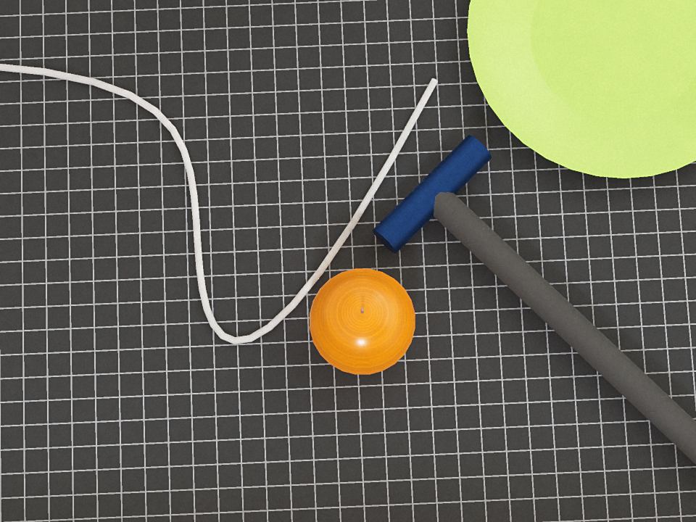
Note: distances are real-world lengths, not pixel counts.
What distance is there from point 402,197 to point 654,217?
0.670ft

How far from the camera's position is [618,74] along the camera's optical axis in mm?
1626

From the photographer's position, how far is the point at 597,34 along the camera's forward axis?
163.4cm

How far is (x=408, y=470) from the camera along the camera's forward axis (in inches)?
61.45

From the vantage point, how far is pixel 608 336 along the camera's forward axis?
158.3 centimetres

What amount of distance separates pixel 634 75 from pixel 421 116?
17.8 centimetres

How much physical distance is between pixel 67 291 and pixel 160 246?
8.3cm

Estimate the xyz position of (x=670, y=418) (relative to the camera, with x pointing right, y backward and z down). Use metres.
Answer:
(0.250, -1.543, 0.122)

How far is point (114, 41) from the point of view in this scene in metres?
1.64

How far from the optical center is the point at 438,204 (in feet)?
5.19

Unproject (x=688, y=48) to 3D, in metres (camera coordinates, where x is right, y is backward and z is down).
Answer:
(0.279, -1.631, -0.174)

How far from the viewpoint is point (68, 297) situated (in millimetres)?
1592

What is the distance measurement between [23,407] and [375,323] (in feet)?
0.96

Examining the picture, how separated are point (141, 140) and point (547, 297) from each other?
0.35m

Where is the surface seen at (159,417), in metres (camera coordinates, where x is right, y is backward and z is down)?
(-0.149, -1.571, 0.123)

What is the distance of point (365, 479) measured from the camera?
1.56 metres

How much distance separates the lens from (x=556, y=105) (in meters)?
1.62

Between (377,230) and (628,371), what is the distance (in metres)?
0.23
